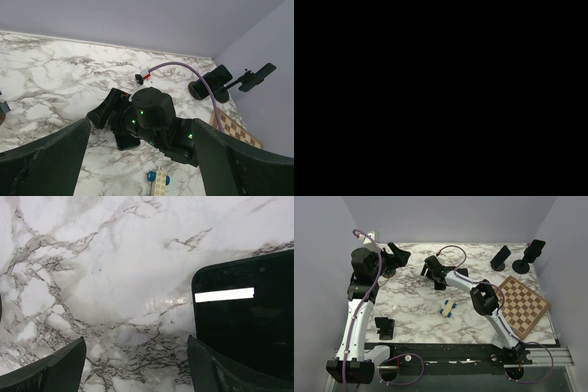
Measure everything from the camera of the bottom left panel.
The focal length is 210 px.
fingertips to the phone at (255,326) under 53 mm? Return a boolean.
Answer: False
